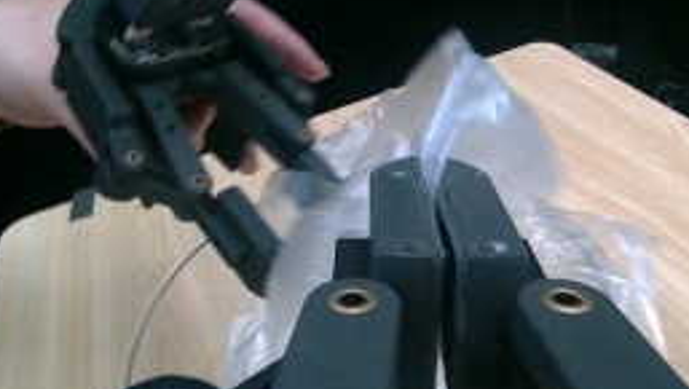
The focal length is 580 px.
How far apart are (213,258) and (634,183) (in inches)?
13.30

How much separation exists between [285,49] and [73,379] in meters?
0.279

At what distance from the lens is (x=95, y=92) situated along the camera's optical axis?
202mm

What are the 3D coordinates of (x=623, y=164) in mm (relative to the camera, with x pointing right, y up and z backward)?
(230, 24, -467)

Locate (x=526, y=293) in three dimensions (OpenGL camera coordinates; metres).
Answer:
(0.023, -0.012, -0.072)

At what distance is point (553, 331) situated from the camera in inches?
2.55

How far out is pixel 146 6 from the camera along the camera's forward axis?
0.204 m

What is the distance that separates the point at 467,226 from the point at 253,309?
354mm

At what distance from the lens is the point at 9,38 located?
23.9 centimetres

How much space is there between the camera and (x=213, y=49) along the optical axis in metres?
0.234

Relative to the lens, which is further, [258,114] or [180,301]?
[180,301]

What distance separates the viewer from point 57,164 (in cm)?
132.5

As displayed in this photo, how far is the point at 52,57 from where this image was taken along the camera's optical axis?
0.231m

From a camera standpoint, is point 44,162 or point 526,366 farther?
point 44,162

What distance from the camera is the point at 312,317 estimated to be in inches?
2.61

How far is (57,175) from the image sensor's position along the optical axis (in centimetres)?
133.7

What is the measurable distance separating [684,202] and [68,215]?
1.716ft

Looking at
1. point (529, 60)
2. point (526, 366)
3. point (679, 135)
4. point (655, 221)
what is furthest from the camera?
point (529, 60)

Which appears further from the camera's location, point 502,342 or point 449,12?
point 449,12

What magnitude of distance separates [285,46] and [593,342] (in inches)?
9.23

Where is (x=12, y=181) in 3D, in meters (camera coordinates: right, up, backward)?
(-0.723, 0.031, -1.309)

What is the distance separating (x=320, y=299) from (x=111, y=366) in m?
0.386

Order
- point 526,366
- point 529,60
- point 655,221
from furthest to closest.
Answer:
point 529,60, point 655,221, point 526,366
